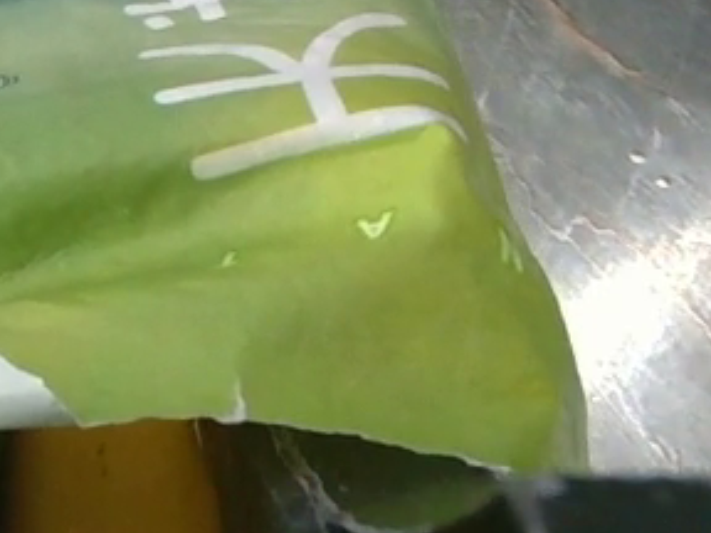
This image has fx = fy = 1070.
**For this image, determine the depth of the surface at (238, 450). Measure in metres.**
0.09 metres

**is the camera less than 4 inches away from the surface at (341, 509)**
yes

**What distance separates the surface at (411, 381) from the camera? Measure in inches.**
4 inches

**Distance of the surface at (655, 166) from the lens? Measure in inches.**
8 inches

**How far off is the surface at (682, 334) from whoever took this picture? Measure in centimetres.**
22 centimetres

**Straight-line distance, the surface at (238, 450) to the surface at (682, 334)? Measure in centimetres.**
15 centimetres

